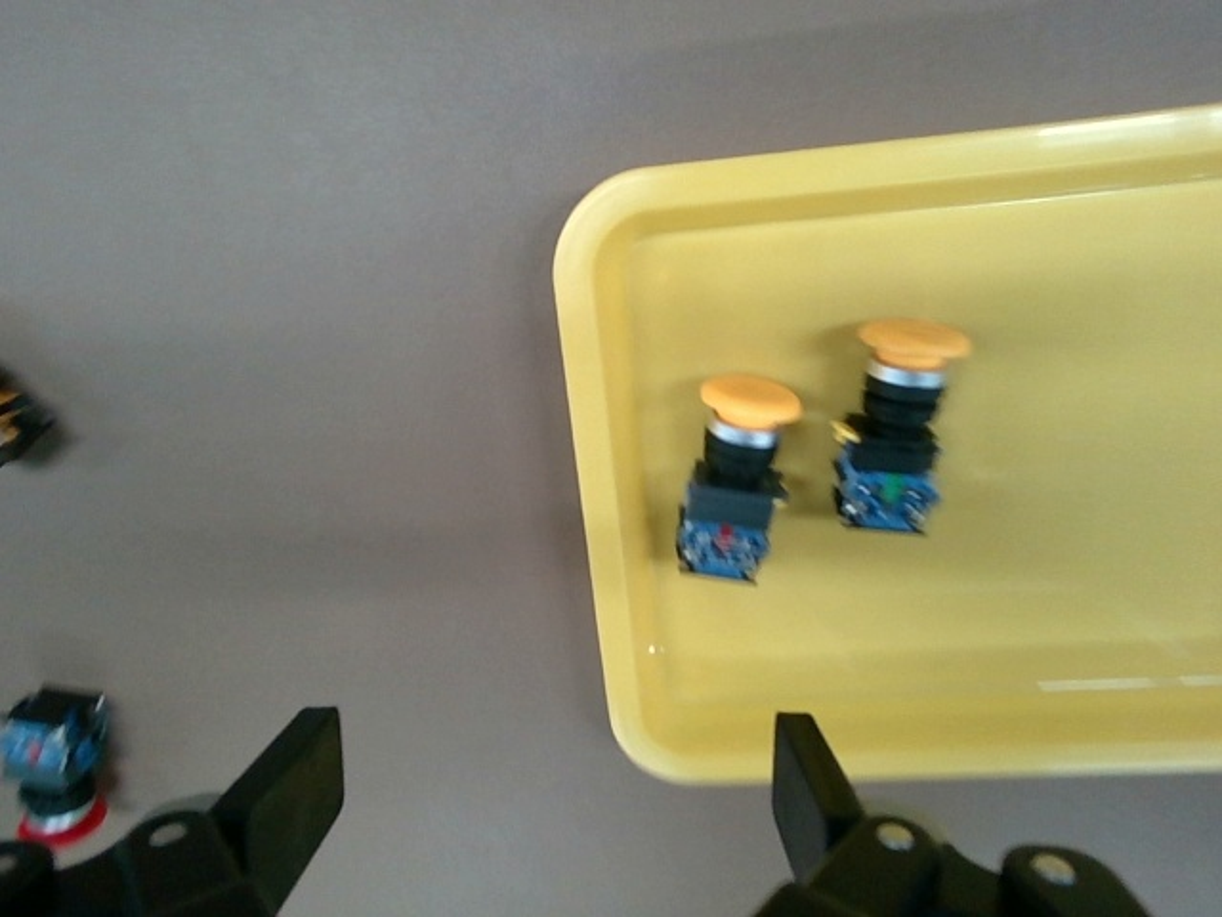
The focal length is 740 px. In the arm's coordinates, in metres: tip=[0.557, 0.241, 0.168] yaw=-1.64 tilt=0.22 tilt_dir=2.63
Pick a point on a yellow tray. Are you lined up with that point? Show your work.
Yellow tray: pixel (1041, 635)
Where the gripper would land: (618, 501)
Error right in the picture ≈ 0.191 m
Error up in the picture ≈ -0.073 m
Picture right, in the arm's axes = (cos(yaw), sin(yaw)) = (cos(-1.64), sin(-1.64)) = (-0.069, -0.998)
Picture up, in the arm's axes = (-sin(yaw), cos(yaw)) = (0.998, -0.069)
Move = error right × picture right + error up × picture up = 0.191 × (-0.069, -0.998) + (-0.073) × (0.998, -0.069) = (-0.086, -0.186) m
Target = tip + move = (0.557, 0.241) + (-0.086, -0.186) = (0.471, 0.055) m
Length of the move = √((-0.086)² + (-0.186)²) = 0.205 m
Lined up (within 0.02 m)? 0.205 ≥ 0.02, so no
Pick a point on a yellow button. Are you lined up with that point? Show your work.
Yellow button: pixel (753, 402)
Where the gripper would land: (618, 501)
Error right in the picture ≈ 0.052 m
Error up in the picture ≈ 0.043 m
Picture right, in the arm's axes = (cos(yaw), sin(yaw)) = (cos(-1.64), sin(-1.64)) = (-0.069, -0.998)
Picture up, in the arm's axes = (-sin(yaw), cos(yaw)) = (0.998, -0.069)
Move = error right × picture right + error up × picture up = 0.052 × (-0.069, -0.998) + 0.043 × (0.998, -0.069) = (0.039, -0.055) m
Target = tip + move = (0.557, 0.241) + (0.039, -0.055) = (0.596, 0.186) m
Length of the move = √(0.039² + (-0.055)²) = 0.067 m
Lined up (within 0.02 m)? 0.067 ≥ 0.02, so no
